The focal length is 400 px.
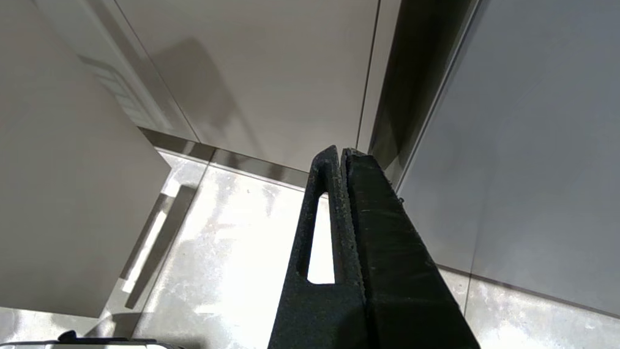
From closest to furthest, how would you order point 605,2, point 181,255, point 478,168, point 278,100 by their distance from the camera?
point 605,2, point 478,168, point 278,100, point 181,255

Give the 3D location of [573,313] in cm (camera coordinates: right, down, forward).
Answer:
(49.9, 26.4, 73.9)

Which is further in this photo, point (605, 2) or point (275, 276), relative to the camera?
point (275, 276)

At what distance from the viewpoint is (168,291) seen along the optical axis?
0.796 metres

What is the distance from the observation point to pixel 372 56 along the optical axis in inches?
17.70

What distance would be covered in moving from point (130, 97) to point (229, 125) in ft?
0.653

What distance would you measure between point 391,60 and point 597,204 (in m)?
0.266

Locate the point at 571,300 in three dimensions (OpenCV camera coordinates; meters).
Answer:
(0.487, 0.235, 0.726)

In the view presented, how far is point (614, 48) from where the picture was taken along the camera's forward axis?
240 millimetres

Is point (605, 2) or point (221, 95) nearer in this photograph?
point (605, 2)

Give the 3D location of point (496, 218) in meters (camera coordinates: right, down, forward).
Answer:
(0.245, 0.058, 0.519)

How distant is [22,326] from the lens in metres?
0.771

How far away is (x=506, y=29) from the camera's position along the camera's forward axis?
256 millimetres

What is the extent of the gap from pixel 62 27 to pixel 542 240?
751 millimetres

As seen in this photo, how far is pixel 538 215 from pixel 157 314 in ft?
2.270

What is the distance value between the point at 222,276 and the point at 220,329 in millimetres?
102

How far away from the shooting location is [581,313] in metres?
0.737

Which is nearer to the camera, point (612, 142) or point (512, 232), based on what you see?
point (612, 142)

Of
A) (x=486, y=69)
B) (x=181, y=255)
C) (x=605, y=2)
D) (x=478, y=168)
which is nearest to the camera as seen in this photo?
(x=605, y=2)

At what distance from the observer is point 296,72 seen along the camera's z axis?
518 mm

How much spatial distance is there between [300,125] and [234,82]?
0.128 meters

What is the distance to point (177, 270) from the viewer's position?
81.2 cm

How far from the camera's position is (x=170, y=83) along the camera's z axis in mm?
640
